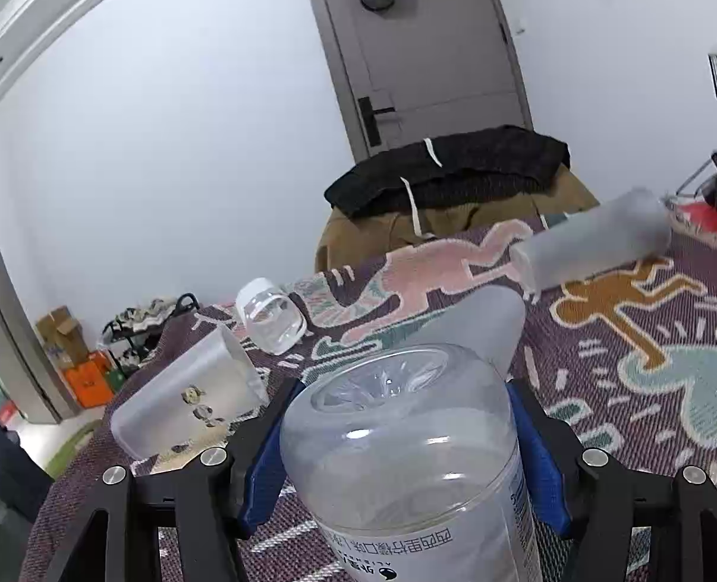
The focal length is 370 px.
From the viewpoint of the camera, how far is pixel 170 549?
0.187 m

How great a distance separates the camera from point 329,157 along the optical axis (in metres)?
1.610

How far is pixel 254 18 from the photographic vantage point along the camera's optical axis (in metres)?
1.331

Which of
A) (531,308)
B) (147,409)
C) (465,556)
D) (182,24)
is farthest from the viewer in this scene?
(182,24)

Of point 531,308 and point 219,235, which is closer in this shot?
point 531,308

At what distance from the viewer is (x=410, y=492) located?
2.86 inches

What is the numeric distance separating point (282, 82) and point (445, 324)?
1629 millimetres

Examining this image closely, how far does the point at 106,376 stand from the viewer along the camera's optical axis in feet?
6.275

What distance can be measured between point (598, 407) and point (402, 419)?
7.69 inches

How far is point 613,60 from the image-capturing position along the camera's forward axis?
30.03 inches

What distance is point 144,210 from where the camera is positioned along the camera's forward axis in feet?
5.507

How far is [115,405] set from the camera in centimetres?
34.0

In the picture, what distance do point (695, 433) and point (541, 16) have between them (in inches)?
61.82

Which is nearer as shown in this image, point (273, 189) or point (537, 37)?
point (537, 37)

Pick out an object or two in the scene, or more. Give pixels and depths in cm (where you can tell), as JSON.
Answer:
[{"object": "clear glass", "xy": [271, 315]}, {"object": "clear plastic bottle-cup", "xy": [405, 458]}, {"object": "printed cup", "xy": [185, 398], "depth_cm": 27.4}]

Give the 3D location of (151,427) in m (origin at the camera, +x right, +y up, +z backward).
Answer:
(-0.193, -0.124, -0.280)

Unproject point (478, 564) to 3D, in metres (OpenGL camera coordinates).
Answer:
(0.029, -0.072, -0.072)

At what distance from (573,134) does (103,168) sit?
7.580 ft
